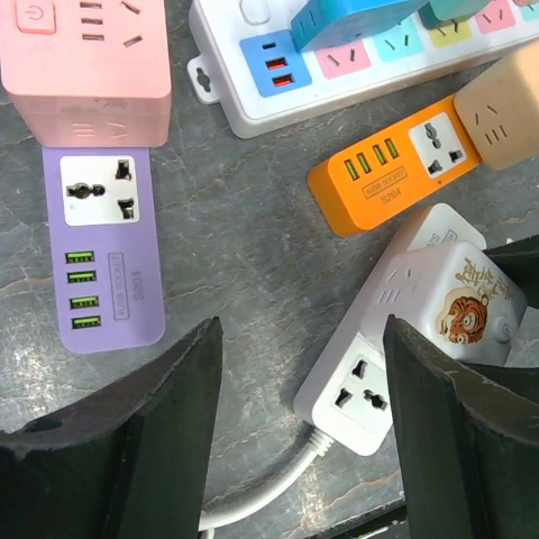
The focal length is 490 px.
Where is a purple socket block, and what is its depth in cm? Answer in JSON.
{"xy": [126, 264], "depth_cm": 23.7}
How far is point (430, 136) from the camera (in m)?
0.308
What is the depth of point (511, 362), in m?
0.355
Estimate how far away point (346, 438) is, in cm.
27.4
